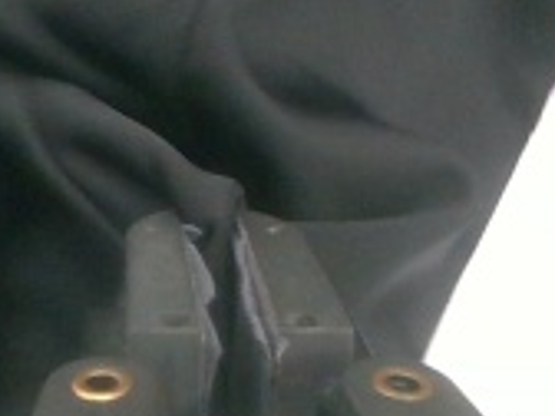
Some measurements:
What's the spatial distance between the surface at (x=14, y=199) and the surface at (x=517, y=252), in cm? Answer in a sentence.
The distance of the surface at (x=14, y=199) from the surface at (x=517, y=252) is about 15.7 centimetres.

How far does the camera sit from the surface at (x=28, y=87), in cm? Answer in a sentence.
The surface at (x=28, y=87) is at a depth of 16.8 centimetres.

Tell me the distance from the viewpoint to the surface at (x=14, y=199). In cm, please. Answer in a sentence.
The depth at the surface at (x=14, y=199) is 16.5 centimetres.

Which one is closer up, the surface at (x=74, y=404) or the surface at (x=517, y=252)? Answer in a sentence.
When the surface at (x=74, y=404) and the surface at (x=517, y=252) are compared by distance to the camera, the closer is the surface at (x=74, y=404).

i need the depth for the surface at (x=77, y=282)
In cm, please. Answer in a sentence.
In camera coordinates, the surface at (x=77, y=282) has a depth of 15.9 centimetres.

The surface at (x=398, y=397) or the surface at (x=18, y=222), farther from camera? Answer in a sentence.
Depth comparison of the surface at (x=398, y=397) and the surface at (x=18, y=222): the farther is the surface at (x=18, y=222).

